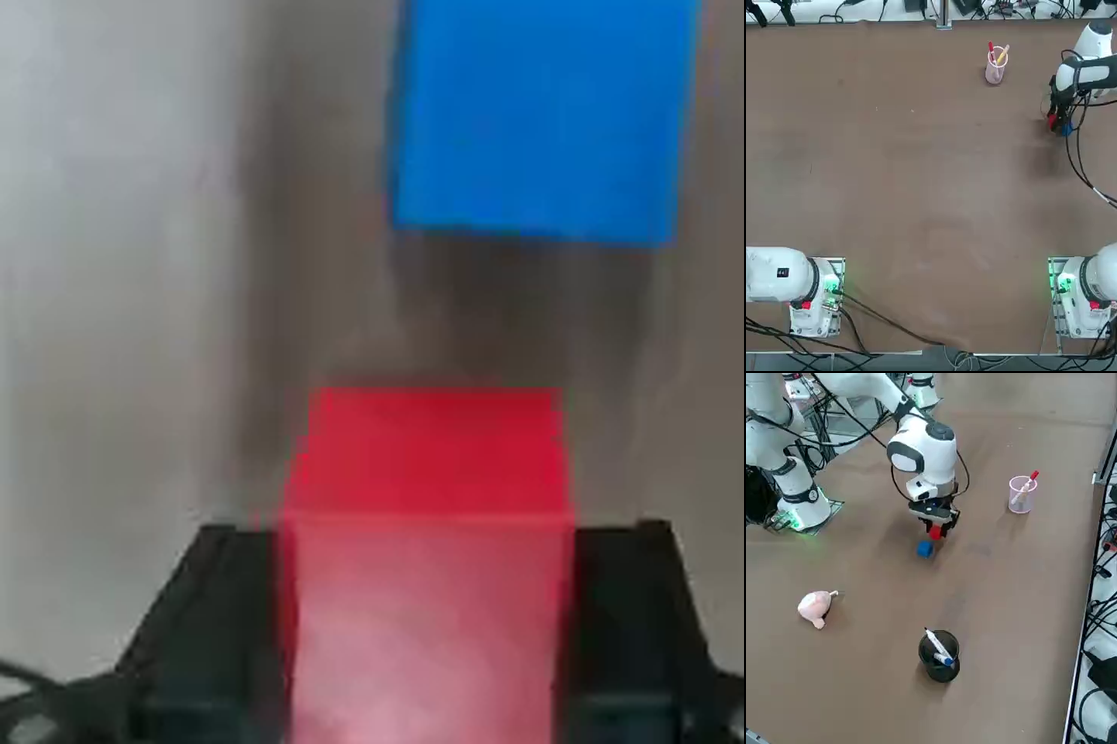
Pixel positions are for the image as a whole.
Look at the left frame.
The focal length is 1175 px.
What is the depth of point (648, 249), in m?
0.183
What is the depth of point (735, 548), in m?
0.193
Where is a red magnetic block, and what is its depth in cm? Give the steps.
Pixel: (424, 573)
Endpoints: (282, 575), (566, 575)
Span in pixels = 566 - 282 = 284 px
Real span ≈ 3.1 cm
Depth = focal length · real span / span in pixels = 1175 · 3.1 / 284 = 12.8 cm
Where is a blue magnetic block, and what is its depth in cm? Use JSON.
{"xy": [543, 89], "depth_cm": 14.0}
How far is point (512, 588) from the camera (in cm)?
12.8
